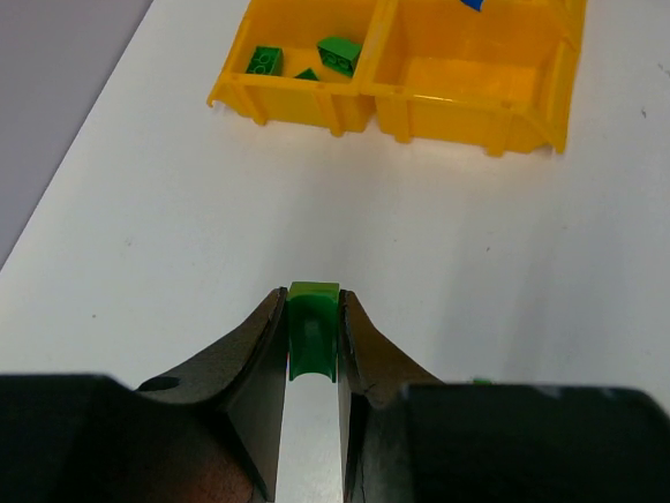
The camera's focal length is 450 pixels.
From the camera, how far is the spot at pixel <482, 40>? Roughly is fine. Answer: 44 cm.
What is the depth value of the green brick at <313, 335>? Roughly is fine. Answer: 10 cm.
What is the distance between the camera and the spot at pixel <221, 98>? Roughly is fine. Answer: 48 cm.
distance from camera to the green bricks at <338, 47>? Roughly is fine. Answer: 47 cm.
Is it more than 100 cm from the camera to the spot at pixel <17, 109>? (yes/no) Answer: No.
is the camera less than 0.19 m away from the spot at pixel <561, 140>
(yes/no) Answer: No.
